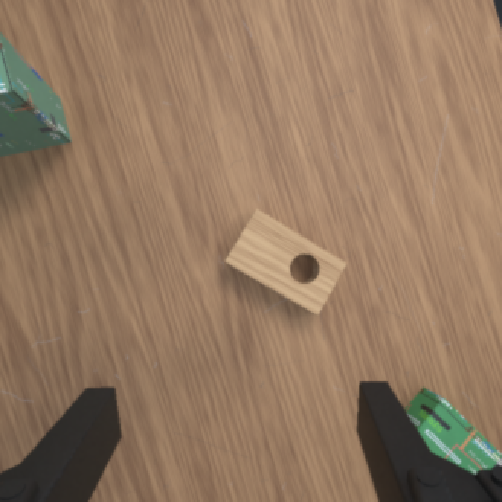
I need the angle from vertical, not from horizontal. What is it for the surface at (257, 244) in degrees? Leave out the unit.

90

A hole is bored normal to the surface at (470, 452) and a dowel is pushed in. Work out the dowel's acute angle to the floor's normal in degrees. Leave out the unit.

0

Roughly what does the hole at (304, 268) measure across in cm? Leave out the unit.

2.1

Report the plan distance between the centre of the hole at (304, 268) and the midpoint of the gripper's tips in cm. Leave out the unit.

6.8

